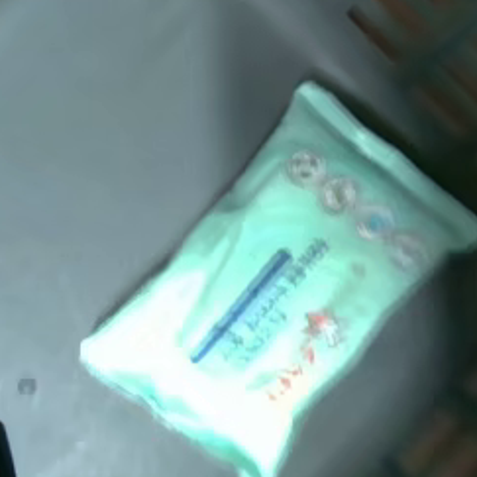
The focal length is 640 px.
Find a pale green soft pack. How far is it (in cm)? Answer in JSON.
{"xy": [332, 228], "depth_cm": 21.7}
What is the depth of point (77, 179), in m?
0.23
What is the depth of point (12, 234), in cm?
22.8
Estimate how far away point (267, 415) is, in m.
0.21
